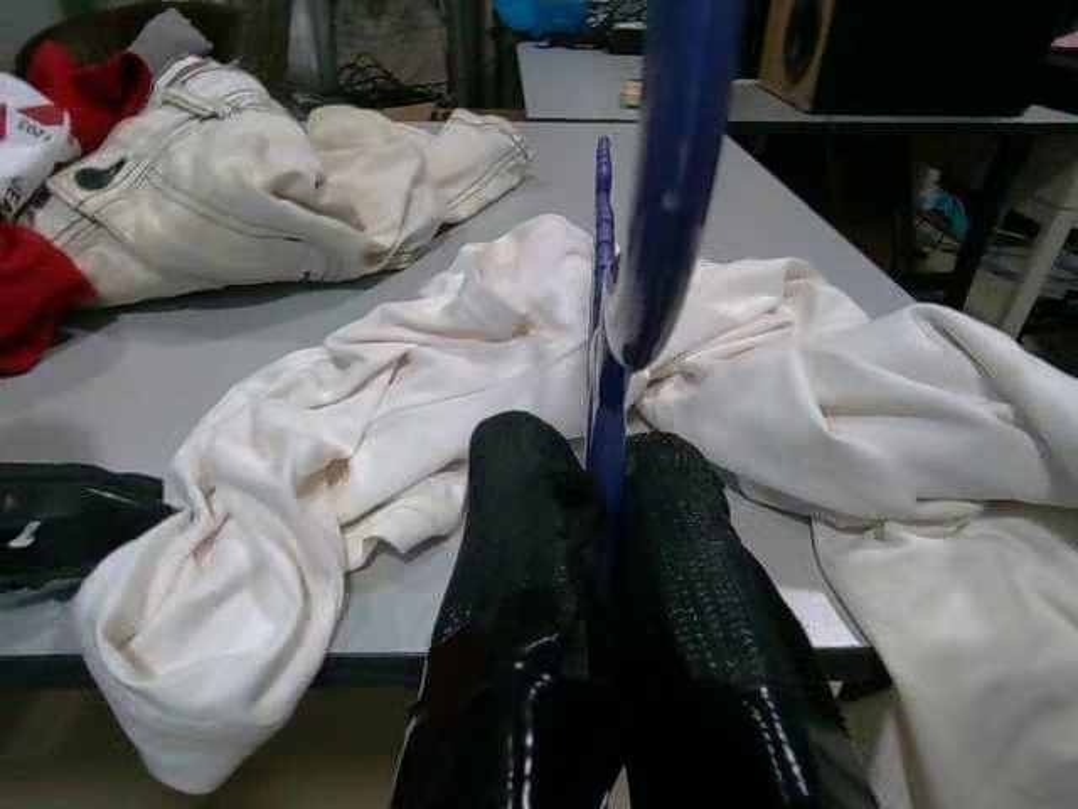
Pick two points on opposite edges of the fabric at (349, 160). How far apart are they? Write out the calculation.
Actual size: about 35.0 cm
Edges: (51, 192), (524, 142)
Size in the image = sqrt((524 - 51)^2 + (192 - 142)^2) = 476 px
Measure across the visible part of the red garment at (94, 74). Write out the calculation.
Actual size: about 5.5 cm
Edges: (58, 103), (125, 52)
Size in the image = sqrt((125 - 58)^2 + (103 - 52)^2) = 84 px
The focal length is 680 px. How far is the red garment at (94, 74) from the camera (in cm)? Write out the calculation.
Depth = focal length * actual size / size in the image = 680 * 5.5 / 84 = 44.5 cm
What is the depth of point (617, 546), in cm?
7.8
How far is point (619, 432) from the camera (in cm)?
8.3
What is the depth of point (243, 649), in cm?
19.9
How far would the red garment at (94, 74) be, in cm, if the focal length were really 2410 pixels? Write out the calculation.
Depth = focal length * actual size / size in the image = 2410 * 5.5 / 84 = 157.8 cm
